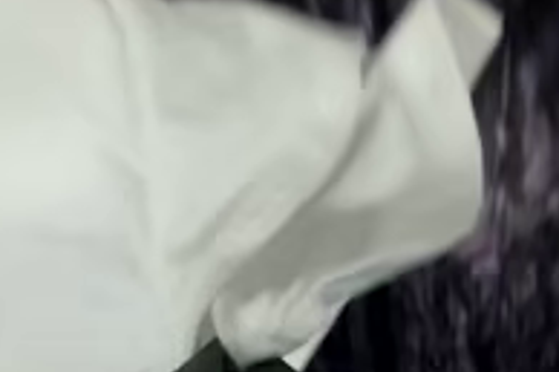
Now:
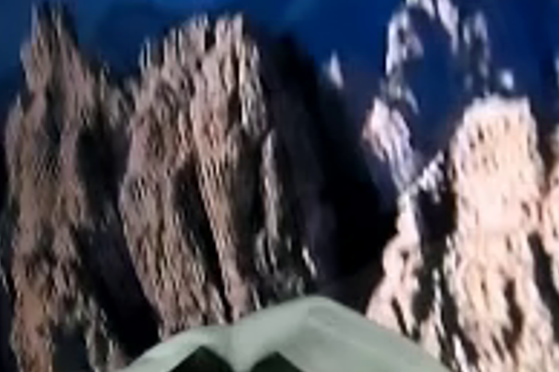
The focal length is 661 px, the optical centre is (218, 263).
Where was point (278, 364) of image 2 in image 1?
on the gripper
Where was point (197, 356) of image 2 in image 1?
on the gripper
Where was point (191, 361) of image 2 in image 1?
on the gripper
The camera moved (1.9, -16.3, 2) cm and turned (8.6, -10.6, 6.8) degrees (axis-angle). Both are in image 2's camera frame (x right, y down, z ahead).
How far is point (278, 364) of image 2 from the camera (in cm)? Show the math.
Match in image 1: it moves with the camera, so can't triangulate
Depth: about 14.3 cm
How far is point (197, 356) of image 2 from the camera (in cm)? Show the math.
Match in image 1: it moves with the camera, so can't triangulate
Depth: about 14.8 cm
